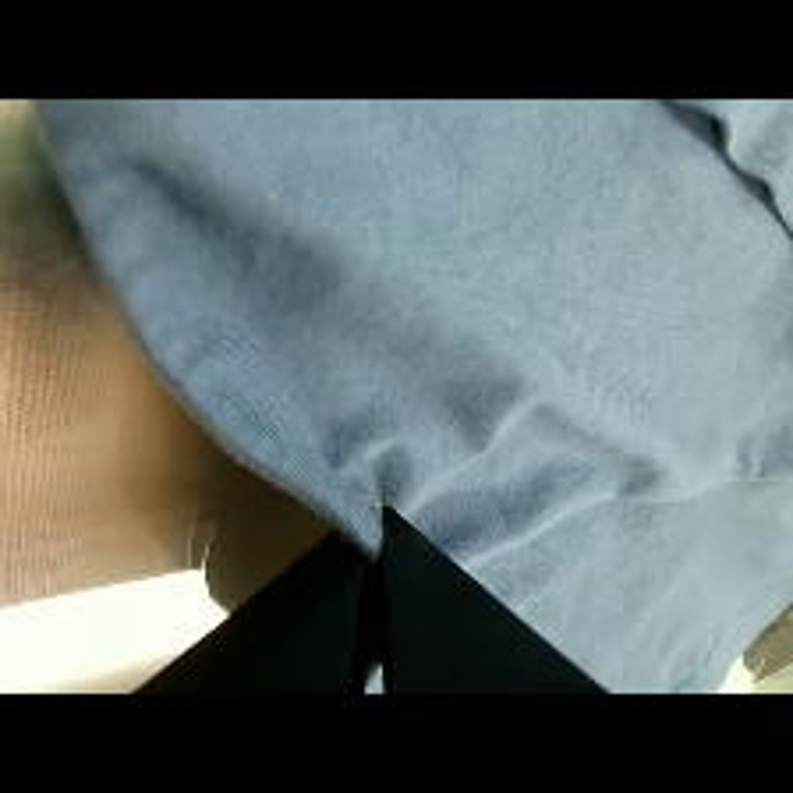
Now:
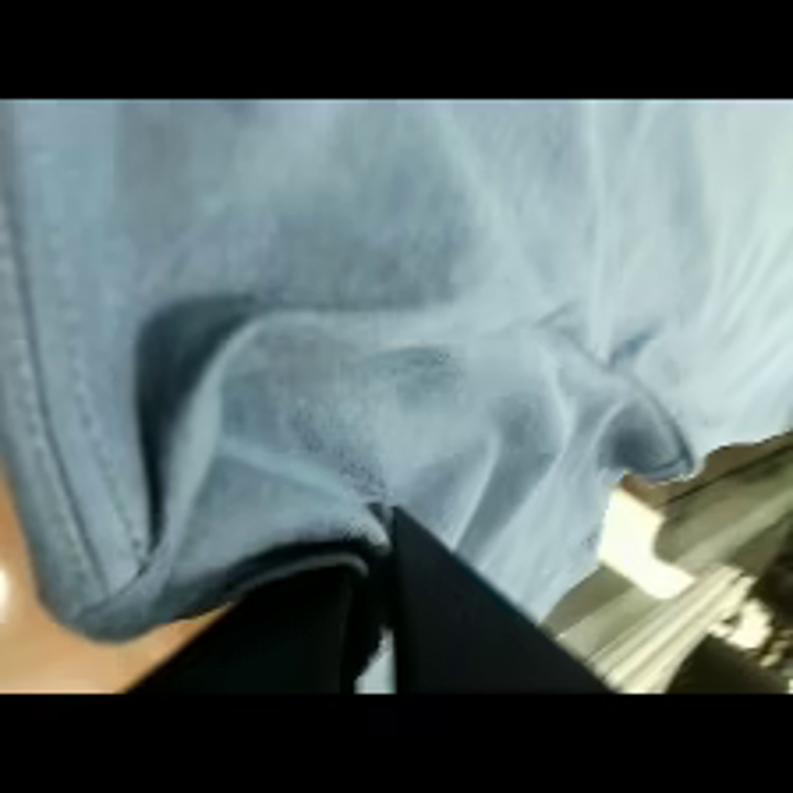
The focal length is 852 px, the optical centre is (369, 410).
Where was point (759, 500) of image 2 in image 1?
out of view
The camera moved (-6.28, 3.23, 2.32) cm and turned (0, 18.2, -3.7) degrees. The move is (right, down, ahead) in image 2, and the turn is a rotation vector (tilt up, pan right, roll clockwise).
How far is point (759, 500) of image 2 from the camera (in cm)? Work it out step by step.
Same point in image 1: out of view, so can't triangulate
Estimated depth ≈ 72.1 cm
